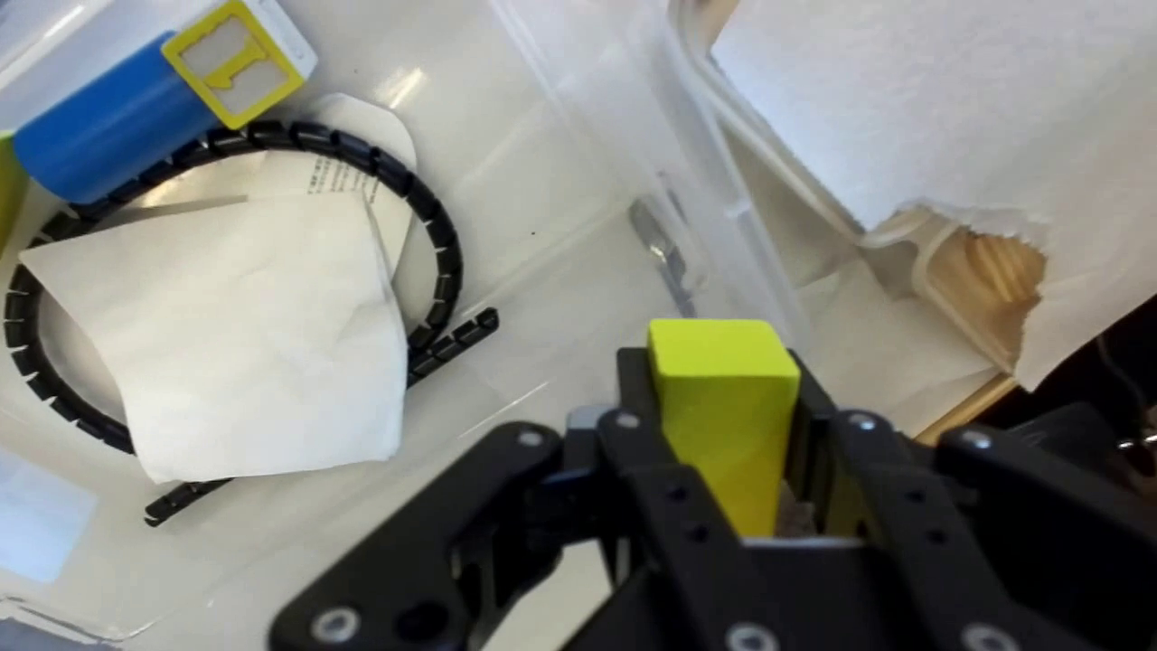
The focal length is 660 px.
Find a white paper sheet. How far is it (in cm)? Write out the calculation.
Location: (230, 304)
Endpoints: (105, 364), (400, 317)
Size in the image = sqrt((400 - 105)^2 + (364 - 317)^2) = 299 px
Real size ≈ 12.4 cm
Depth = focal length * real size / size in the image = 660 * 12.4 / 299 = 27.4 cm
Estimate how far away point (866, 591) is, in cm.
8.7
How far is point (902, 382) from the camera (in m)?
0.387
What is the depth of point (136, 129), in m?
0.219
